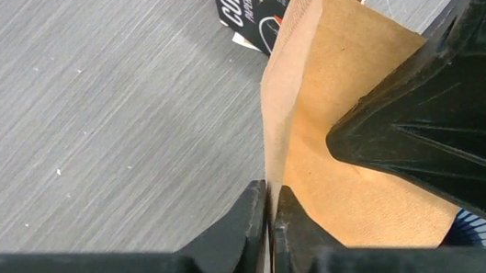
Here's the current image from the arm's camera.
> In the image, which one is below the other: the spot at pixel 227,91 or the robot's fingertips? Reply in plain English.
The robot's fingertips appear below the spot at pixel 227,91 in the image.
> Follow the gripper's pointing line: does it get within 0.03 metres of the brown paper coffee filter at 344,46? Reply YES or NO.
NO
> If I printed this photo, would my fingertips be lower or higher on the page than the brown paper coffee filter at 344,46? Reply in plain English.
The fingertips are lower in the photo.
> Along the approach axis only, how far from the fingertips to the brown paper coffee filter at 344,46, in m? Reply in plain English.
Along the gripper's pointing direction, the brown paper coffee filter at 344,46 lies ahead of the fingertips by 0.025 metres.
